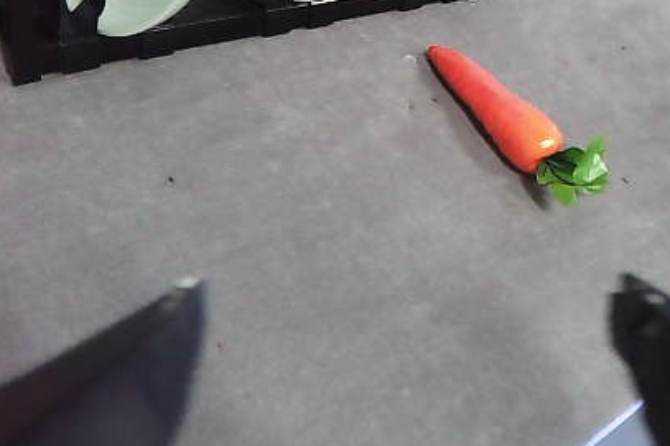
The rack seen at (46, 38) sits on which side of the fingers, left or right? Left.
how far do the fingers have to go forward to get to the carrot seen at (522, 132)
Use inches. 16.0 inches.
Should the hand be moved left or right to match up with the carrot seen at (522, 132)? Right.
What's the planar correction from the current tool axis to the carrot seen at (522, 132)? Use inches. 3.1 inches to the right, then 4.2 inches down.
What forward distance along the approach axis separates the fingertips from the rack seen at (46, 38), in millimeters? 346 millimeters.
